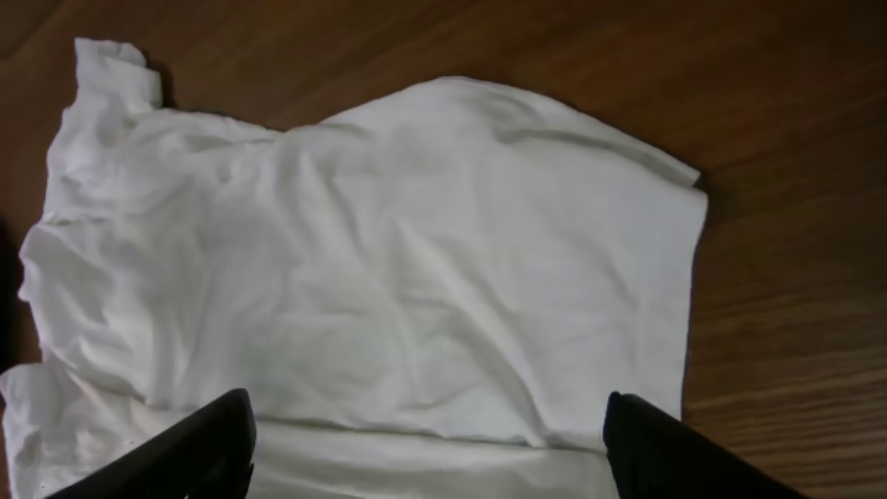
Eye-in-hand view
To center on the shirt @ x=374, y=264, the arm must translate left.
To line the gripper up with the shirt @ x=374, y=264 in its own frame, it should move 47 millimeters to the left and 72 millimeters down.
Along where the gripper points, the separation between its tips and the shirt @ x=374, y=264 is 214 millimeters.
